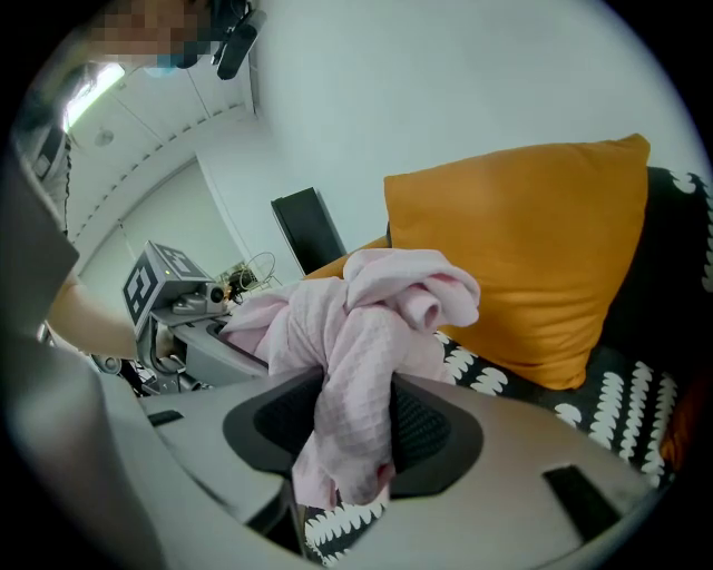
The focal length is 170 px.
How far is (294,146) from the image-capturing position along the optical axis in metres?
1.214

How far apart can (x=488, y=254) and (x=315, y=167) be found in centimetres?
136.0

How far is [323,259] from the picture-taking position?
1.461 m

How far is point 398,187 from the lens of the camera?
0.347m

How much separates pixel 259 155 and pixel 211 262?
5.330 feet

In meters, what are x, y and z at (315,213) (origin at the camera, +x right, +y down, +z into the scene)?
(-0.346, -0.616, 1.331)

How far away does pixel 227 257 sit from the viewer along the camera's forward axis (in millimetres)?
2041

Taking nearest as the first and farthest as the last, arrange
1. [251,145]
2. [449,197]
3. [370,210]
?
[449,197] → [370,210] → [251,145]

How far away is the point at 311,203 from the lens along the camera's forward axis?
1297 mm

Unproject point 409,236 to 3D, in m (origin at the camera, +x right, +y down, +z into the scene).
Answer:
(0.111, -0.107, 0.344)

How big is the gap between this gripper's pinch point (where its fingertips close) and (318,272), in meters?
0.477

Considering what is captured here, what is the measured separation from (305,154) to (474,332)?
1.580 metres

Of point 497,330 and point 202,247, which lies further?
point 202,247

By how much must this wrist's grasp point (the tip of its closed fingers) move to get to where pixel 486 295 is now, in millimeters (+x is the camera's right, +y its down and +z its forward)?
(188, -40, 97)

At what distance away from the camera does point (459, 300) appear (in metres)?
0.106

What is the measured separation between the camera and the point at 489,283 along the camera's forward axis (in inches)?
7.75

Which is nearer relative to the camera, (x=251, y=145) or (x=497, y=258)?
(x=497, y=258)

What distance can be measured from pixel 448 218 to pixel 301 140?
58.12 inches

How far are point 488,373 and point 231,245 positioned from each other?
2762 millimetres

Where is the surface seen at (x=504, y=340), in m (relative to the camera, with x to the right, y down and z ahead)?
(0.205, 0.075, 0.186)

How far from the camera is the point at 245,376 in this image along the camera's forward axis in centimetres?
9.5

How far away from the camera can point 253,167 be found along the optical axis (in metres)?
1.756

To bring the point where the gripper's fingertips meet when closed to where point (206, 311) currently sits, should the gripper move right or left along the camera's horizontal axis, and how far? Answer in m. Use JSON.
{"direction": "left", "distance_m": 0.156}

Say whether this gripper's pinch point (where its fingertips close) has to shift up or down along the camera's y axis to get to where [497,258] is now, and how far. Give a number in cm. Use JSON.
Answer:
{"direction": "up", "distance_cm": 8.9}

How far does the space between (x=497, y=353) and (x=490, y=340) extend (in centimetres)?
2.4

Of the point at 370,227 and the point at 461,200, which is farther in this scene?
the point at 370,227

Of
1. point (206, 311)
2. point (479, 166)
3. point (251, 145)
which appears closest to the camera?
point (206, 311)
